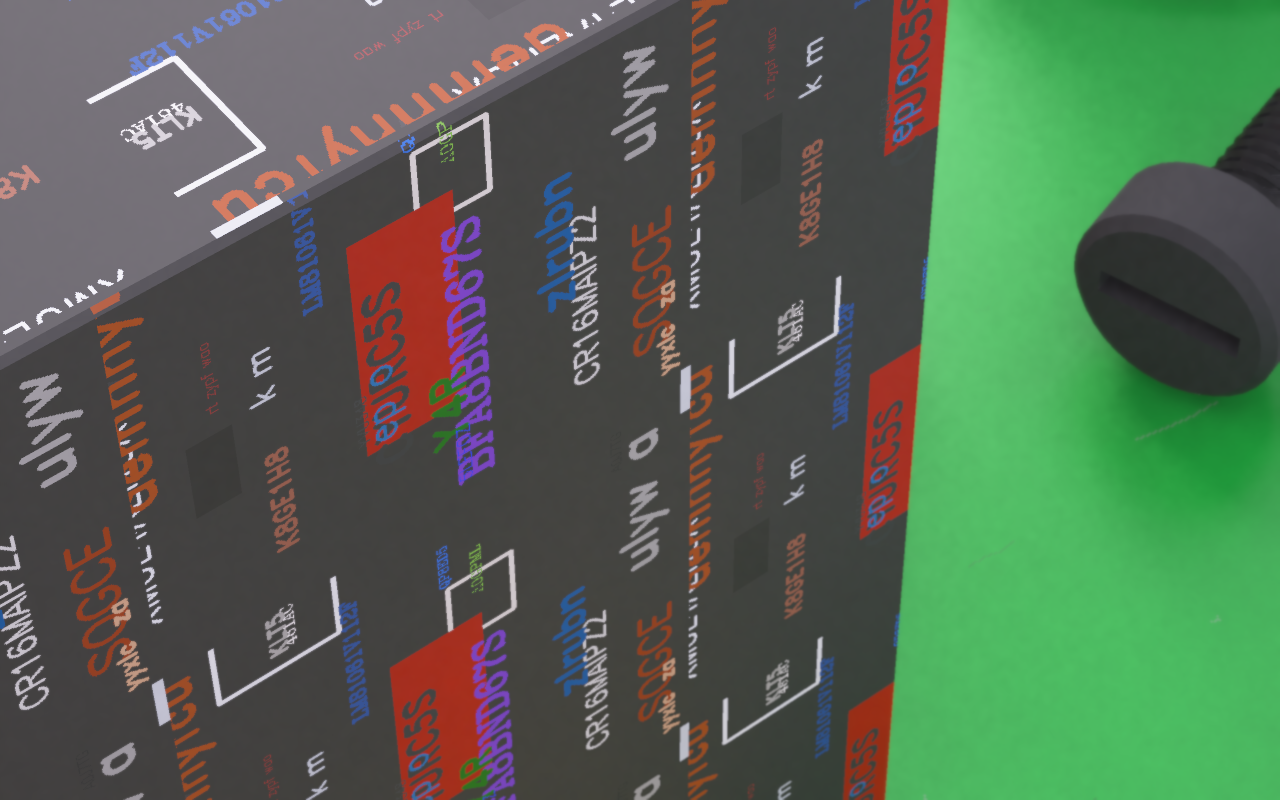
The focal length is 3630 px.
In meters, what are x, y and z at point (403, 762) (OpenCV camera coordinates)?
(-0.028, 0.042, 0.424)

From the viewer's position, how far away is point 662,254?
1.283 feet

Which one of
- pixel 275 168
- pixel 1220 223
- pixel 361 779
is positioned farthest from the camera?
pixel 1220 223

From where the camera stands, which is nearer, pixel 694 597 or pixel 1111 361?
pixel 694 597

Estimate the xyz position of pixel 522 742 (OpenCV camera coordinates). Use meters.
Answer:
(-0.014, 0.041, 0.439)

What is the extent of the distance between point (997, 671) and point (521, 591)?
6.72 inches

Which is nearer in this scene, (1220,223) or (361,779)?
(361,779)

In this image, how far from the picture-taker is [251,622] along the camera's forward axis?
386 mm

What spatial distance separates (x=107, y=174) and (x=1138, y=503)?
280 mm

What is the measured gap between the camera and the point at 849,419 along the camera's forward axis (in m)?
0.440

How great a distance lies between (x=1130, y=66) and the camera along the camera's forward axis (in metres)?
0.656

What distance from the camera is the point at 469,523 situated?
400mm

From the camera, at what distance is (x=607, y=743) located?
1.485ft

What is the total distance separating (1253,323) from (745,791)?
14.3 cm

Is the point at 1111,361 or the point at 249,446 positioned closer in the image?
the point at 249,446

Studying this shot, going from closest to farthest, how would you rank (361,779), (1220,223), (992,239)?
(361,779), (1220,223), (992,239)

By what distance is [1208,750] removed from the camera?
0.561 metres

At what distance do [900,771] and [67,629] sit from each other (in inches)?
8.64

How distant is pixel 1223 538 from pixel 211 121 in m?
0.276

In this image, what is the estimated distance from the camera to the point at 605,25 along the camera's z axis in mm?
361

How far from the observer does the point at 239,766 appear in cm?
40.2

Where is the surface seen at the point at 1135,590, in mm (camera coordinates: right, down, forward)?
(79, 30, 581)

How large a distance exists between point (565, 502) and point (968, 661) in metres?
0.175
